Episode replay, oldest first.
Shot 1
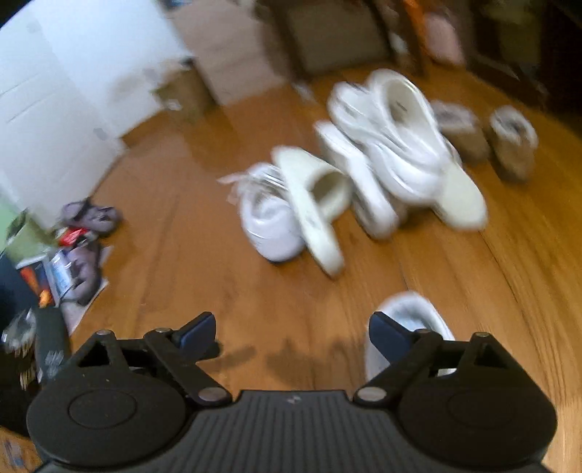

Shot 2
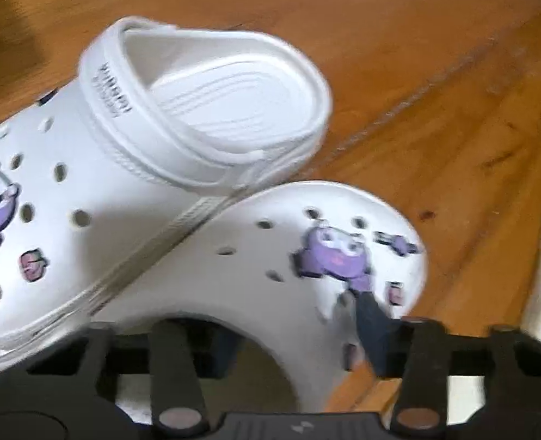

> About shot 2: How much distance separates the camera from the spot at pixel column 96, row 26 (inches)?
10.9 in
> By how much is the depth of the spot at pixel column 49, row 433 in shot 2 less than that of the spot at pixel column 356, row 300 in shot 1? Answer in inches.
11.6 in
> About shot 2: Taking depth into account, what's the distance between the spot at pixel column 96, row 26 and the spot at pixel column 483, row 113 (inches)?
16.1 in
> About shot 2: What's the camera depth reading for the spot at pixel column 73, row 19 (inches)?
10.7 in
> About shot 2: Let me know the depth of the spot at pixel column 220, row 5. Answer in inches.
12.8 in
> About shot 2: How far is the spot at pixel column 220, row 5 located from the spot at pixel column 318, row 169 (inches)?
6.9 in
